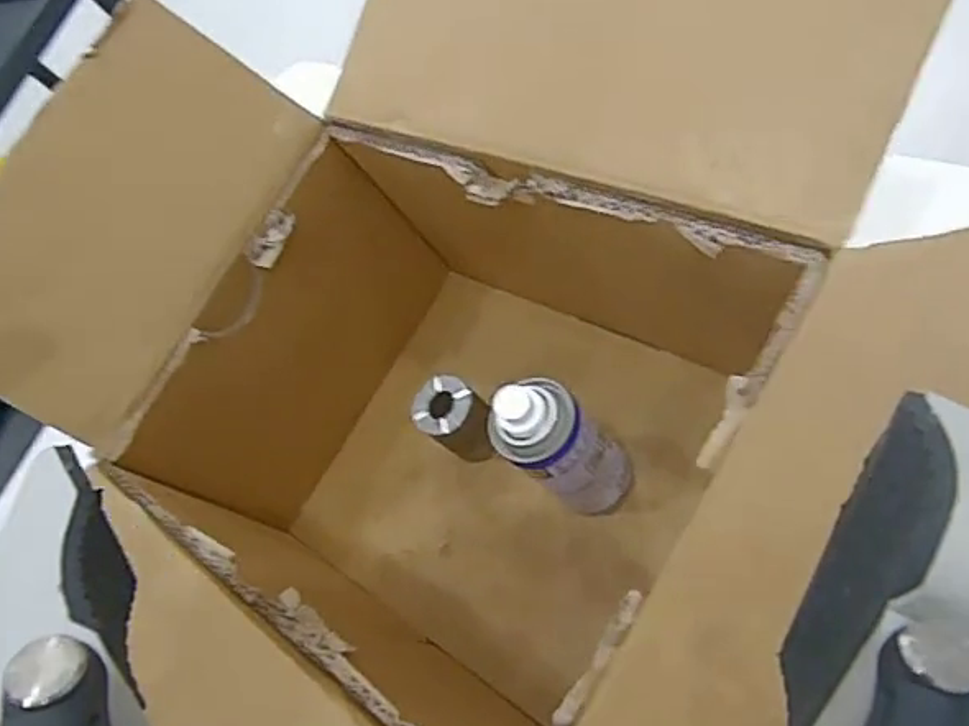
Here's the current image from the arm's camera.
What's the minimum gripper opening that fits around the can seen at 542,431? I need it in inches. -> 1.5 inches
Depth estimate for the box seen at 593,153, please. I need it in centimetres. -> 34.0 centimetres
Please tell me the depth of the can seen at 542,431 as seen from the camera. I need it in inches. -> 14.5 inches
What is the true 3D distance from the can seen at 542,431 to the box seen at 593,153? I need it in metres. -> 0.127 metres
